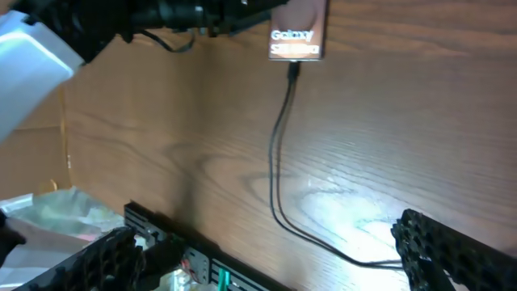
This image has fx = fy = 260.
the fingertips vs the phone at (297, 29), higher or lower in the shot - lower
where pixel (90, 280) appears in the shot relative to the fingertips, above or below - below
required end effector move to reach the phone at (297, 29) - right by 2.0 in / up by 2.6 in / forward by 11.3 in
